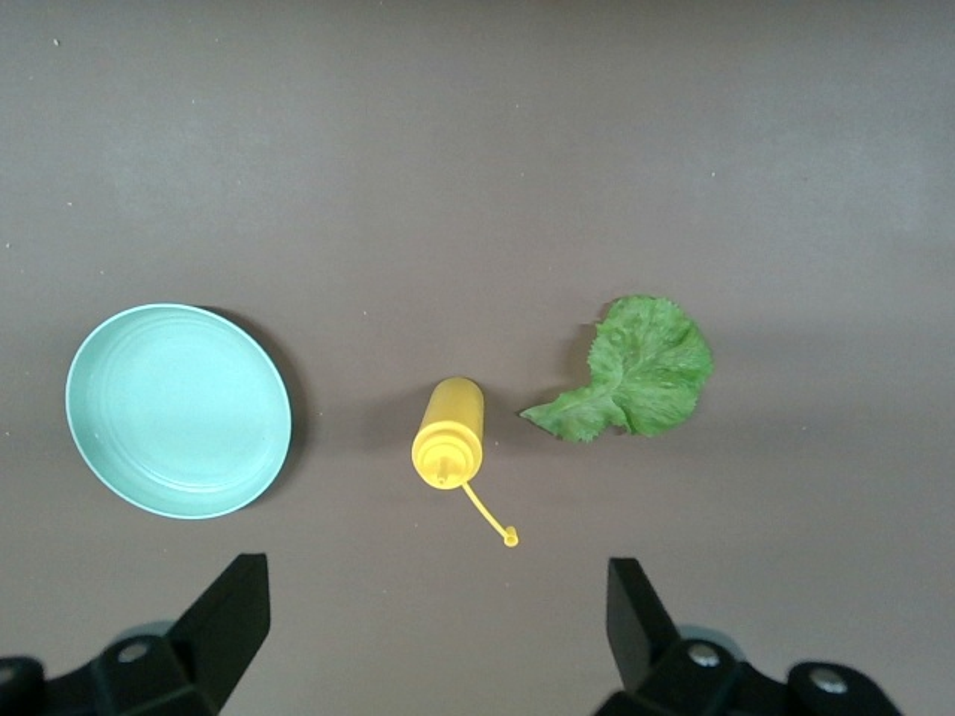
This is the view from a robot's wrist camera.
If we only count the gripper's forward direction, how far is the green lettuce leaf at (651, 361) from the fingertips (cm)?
Estimated 34.1 cm.

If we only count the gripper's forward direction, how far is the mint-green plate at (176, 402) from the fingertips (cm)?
Estimated 35.9 cm.

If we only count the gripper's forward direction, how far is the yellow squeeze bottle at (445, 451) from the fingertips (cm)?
Estimated 20.8 cm.

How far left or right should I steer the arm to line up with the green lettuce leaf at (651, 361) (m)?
Should be 0.162 m to the right.

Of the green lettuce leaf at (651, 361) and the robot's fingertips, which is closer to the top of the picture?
The green lettuce leaf at (651, 361) is nearer the top of the picture than the robot's fingertips.

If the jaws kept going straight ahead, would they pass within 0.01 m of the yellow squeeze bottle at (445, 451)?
no

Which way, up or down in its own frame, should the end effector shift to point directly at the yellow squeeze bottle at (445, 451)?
Go down.

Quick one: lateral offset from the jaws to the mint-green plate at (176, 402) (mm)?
Best guess: 262 mm to the left.

